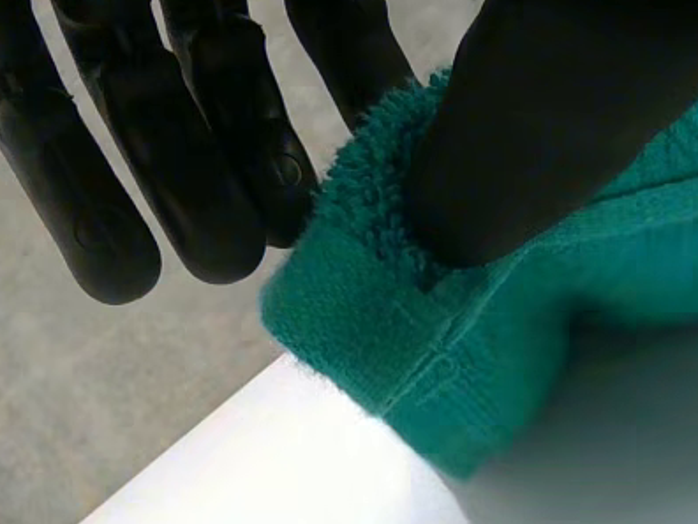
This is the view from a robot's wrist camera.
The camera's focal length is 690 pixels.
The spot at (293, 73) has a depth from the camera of 0.635m.
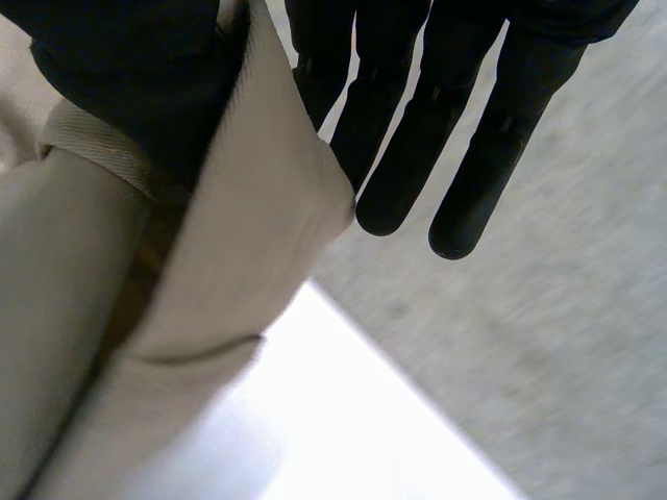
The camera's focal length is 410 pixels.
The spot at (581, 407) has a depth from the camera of 0.560m.
